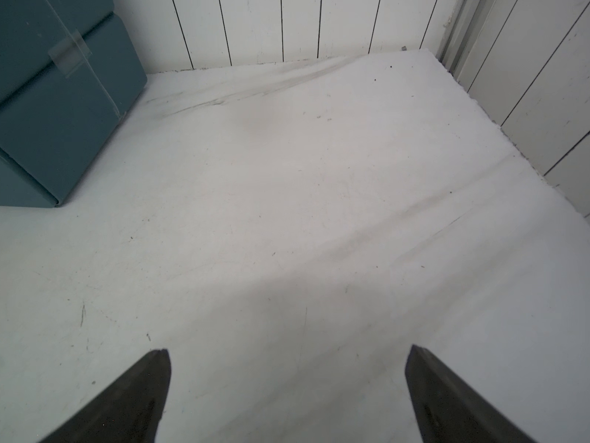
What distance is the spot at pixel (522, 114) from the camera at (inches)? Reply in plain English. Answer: The camera sees the spot at pixel (522, 114) at a depth of 10.5 in.
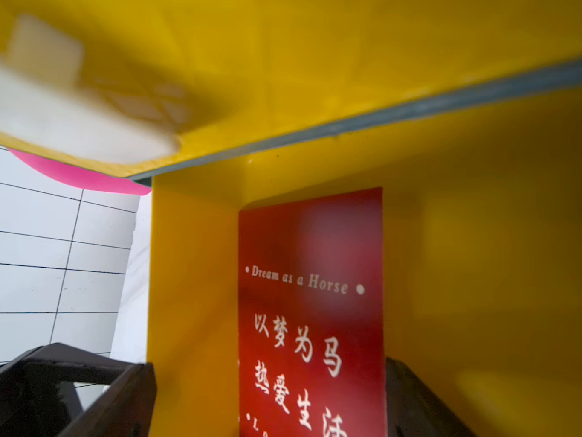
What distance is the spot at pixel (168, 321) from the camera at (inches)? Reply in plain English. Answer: The camera sees the spot at pixel (168, 321) at a depth of 5.5 in.
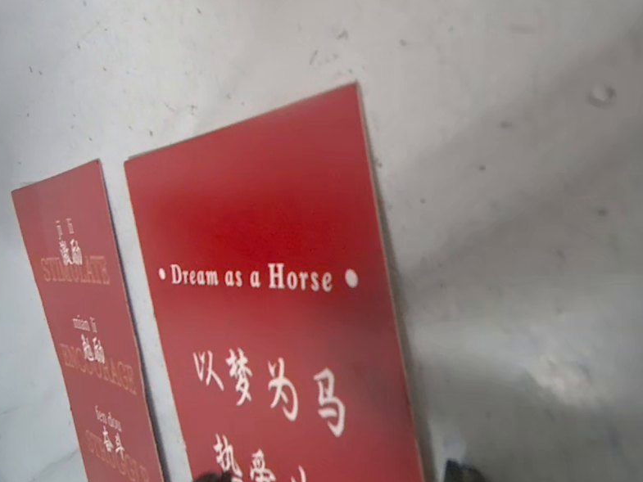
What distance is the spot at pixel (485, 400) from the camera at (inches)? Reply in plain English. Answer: The camera sees the spot at pixel (485, 400) at a depth of 3.6 in.
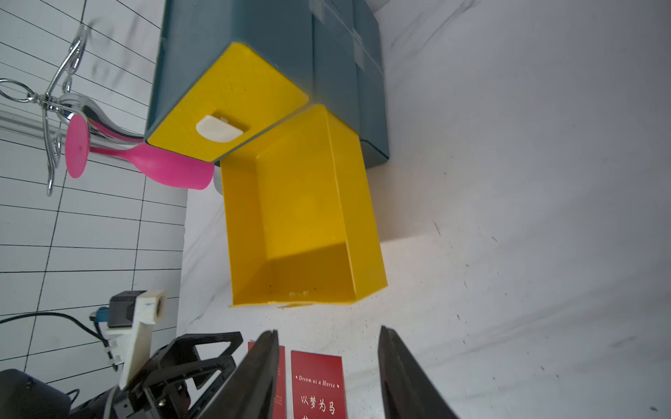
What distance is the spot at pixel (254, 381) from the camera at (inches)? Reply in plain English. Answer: The camera sees the spot at pixel (254, 381) at a depth of 2.7 in.
